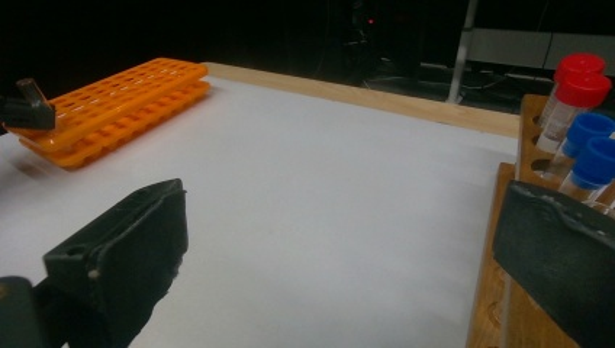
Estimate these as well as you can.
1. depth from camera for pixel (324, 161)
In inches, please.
13.7 inches
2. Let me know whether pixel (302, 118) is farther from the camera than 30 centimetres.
Yes
